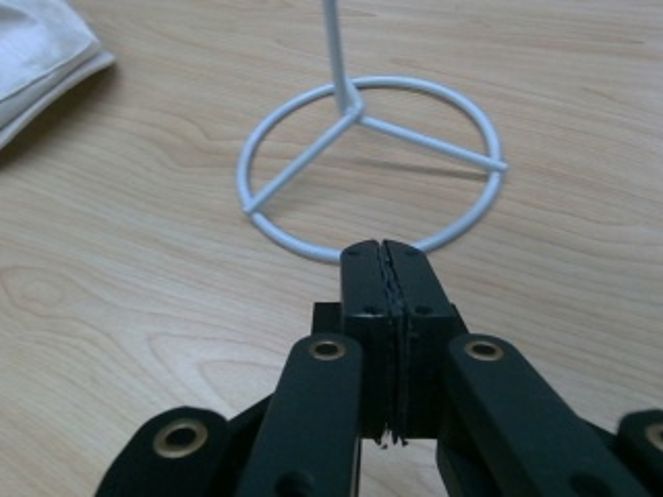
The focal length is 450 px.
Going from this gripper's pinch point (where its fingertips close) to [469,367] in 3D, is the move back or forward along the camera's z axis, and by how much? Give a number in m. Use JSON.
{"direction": "back", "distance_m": 0.044}

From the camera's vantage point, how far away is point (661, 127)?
223 mm

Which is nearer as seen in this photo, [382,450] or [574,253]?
[382,450]

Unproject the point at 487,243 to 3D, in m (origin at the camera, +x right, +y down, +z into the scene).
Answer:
(0.068, -0.002, 0.195)

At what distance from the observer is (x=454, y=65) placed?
10.95 inches

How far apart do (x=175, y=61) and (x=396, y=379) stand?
0.318 m

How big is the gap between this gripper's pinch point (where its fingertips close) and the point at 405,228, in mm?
98

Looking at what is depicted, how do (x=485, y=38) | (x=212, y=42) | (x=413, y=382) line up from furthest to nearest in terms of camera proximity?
(x=212, y=42)
(x=485, y=38)
(x=413, y=382)

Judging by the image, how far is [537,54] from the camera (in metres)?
0.274

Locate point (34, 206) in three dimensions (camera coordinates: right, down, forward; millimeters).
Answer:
(-164, -23, 250)

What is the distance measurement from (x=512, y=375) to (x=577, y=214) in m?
0.159

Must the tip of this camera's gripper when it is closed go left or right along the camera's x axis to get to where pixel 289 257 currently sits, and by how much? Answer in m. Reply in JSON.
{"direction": "left", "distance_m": 0.030}

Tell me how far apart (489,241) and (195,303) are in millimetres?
131

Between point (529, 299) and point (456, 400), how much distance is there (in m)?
0.124

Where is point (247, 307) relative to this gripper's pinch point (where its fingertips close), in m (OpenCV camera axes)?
(-0.047, 0.019, 0.080)

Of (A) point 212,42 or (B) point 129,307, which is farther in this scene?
(A) point 212,42

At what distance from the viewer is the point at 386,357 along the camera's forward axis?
82 millimetres

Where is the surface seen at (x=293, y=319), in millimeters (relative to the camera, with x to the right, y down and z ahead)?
(-16, 29, 186)

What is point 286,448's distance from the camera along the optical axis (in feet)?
0.174

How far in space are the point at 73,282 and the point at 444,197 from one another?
179mm

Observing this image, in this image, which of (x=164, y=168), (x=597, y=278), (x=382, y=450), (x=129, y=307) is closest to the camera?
(x=382, y=450)

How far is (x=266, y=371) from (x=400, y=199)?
102 mm

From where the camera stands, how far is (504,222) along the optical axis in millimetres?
201

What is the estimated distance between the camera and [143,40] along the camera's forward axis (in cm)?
35.3

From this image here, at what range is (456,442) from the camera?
7.2 cm

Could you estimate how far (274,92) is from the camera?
11.28 inches

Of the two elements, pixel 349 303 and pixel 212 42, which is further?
pixel 212 42
